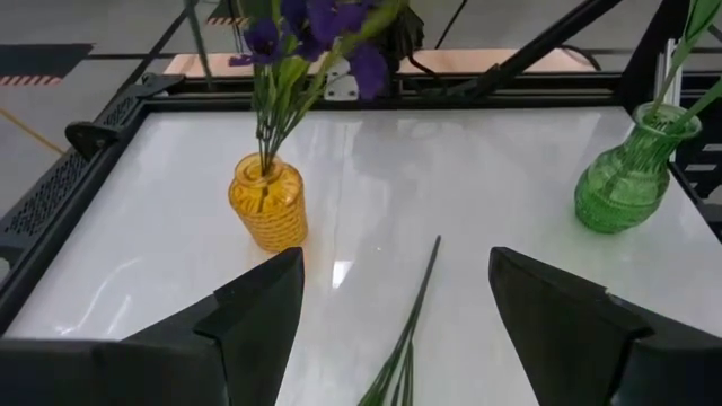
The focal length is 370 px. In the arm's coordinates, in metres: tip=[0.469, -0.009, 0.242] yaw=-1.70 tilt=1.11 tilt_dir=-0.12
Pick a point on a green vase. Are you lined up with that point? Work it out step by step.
Green vase: at (623, 184)
Where the gripper would land, going straight down: below the image
Offset right in the image: about 0.233 m
Offset up in the image: about 0.193 m
Image right, in the arm's axes = (cos(yaw), sin(yaw)) = (cos(-1.70), sin(-1.70)) = (-0.129, -0.992)
Image up, in the arm's axes = (-sin(yaw), cos(yaw)) = (0.992, -0.129)
Move = offset right * image right + offset up * image up = 0.233 * (-0.129, -0.992) + 0.193 * (0.992, -0.129) = (0.161, -0.256) m
Target = tip + move = (0.469, -0.009) + (0.161, -0.256) = (0.630, -0.265) m
Length of the move = sqrt(0.161^2 + (-0.256)^2) = 0.302 m
Lined up (within 0.02 m)? 0.302 >= 0.02, so no
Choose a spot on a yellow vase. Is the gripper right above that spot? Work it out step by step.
Yellow vase: at (266, 196)
Where the gripper would land, going straight down: below the image
Offset right in the image: about -0.105 m
Offset up in the image: about 0.179 m
Image right, in the arm's axes = (cos(yaw), sin(yaw)) = (cos(-1.70), sin(-1.70)) = (-0.129, -0.992)
Image up, in the arm's axes = (-sin(yaw), cos(yaw)) = (0.992, -0.129)
Move = offset right * image right + offset up * image up = -0.105 * (-0.129, -0.992) + 0.179 * (0.992, -0.129) = (0.191, 0.081) m
Target = tip + move = (0.469, -0.009) + (0.191, 0.081) = (0.660, 0.072) m
Length of the move = sqrt(0.191^2 + 0.081^2) = 0.207 m
Lined up (within 0.02 m)? 0.207 >= 0.02, so no
